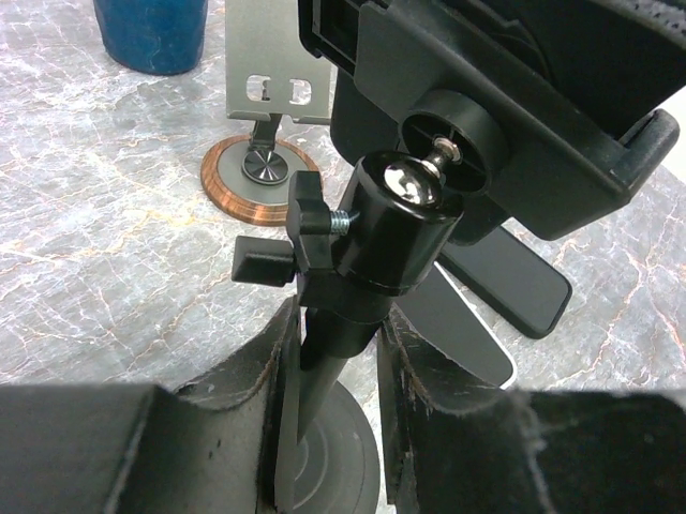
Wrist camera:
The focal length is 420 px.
Operator: How far from the camera would you say the surface at (572, 94) is? [mm] Tell me briefly.
Robot: 87mm or so.
Operator: From this vantage point, how far off is the surface at (99, 235)? [mm] Tell me briefly.
Robot: About 259mm from the camera.
Operator: What's the distance to the surface at (172, 20) from the camera position? [mm] Tell me briefly.
Robot: Maybe 328mm.
Operator: I need to know which is nearer the camera, the surface at (615, 231) or the surface at (225, 218). Answer in a sentence.
Robot: The surface at (225, 218) is closer to the camera.
Operator: Work out how far the surface at (418, 418) is from the camera's viewpoint. [mm] Answer in a sentence.
Robot: Its depth is about 57mm.
Operator: What's the camera depth reading for the surface at (507, 131)? [mm] Tell me briefly.
Robot: Roughly 92mm from the viewpoint.
Operator: Let me check the distance from the surface at (99, 235) to the surface at (225, 218). [mm] Tell me briefly.
Robot: Around 79mm, point to point.
